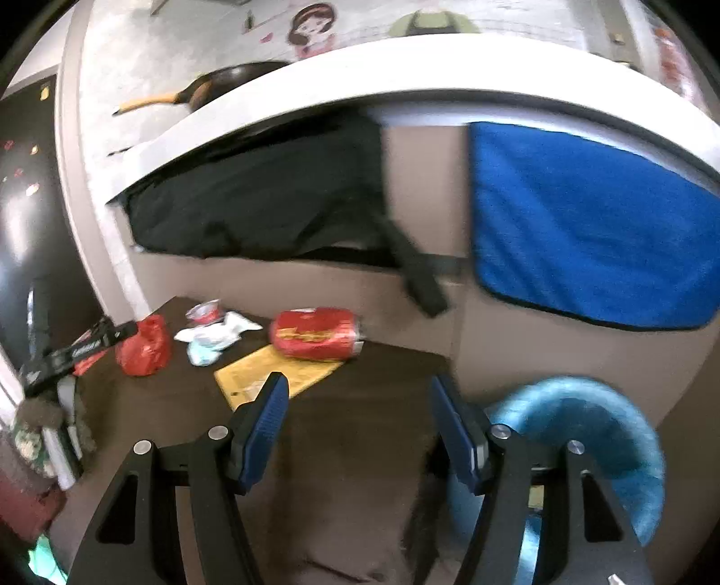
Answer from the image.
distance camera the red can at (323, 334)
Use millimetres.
Around 311 millimetres.
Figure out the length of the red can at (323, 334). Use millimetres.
Around 109 millimetres.
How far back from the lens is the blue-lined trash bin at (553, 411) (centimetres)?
Around 24.4 centimetres.
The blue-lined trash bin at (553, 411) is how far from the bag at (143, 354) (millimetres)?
Around 543 millimetres.
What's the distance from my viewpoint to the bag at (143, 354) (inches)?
Around 12.1 inches.
